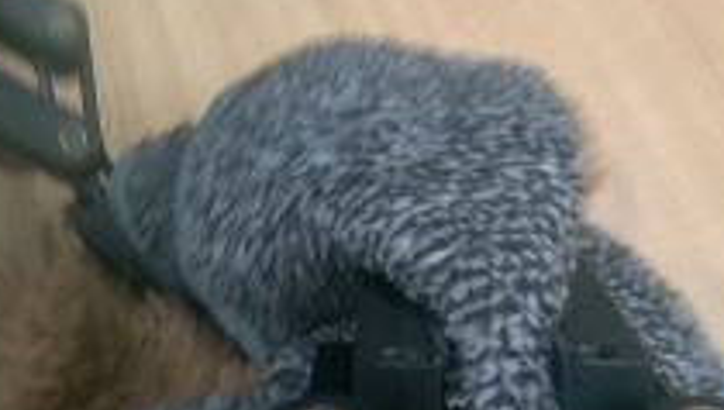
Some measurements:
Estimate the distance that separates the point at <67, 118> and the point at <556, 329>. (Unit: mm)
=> 112mm
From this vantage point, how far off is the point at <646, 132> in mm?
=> 263mm
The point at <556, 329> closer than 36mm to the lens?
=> no
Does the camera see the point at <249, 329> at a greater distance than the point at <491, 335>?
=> yes
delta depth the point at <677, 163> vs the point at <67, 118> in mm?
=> 103mm
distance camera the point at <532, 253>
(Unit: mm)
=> 87mm
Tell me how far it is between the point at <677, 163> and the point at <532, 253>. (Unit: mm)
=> 193mm
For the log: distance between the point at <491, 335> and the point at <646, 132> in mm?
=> 205mm
